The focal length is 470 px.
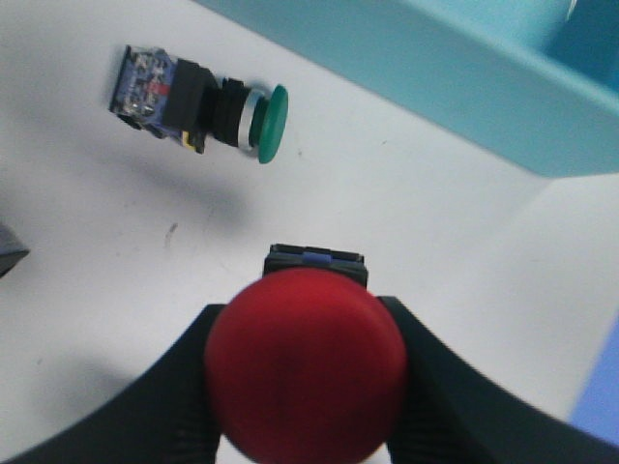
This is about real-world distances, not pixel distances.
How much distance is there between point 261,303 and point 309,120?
187 millimetres

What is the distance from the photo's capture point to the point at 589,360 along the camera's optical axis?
0.27m

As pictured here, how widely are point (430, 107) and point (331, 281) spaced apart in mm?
169

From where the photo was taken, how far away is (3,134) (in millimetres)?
252

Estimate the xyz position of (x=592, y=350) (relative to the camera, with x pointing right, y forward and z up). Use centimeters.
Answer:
(15.7, 26.5, -7.8)

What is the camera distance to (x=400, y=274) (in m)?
0.26

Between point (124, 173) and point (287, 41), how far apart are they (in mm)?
111

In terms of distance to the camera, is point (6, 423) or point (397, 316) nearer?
point (397, 316)

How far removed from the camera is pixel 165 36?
10.19 inches

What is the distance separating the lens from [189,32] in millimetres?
259

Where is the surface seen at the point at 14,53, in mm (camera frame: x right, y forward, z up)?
(-158, 255, 84)

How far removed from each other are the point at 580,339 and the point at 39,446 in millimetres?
277

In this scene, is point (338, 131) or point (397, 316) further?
point (338, 131)

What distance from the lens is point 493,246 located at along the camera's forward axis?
0.26 metres

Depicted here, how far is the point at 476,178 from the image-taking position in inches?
10.44

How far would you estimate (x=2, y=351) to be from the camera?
244 millimetres

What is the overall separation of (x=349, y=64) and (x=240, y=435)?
0.610 ft

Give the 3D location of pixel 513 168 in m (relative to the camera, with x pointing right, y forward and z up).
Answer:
(0.113, 0.266, 0.023)

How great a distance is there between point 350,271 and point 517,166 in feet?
0.59

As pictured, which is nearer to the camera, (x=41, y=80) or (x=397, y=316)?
(x=397, y=316)

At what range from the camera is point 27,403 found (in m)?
0.24
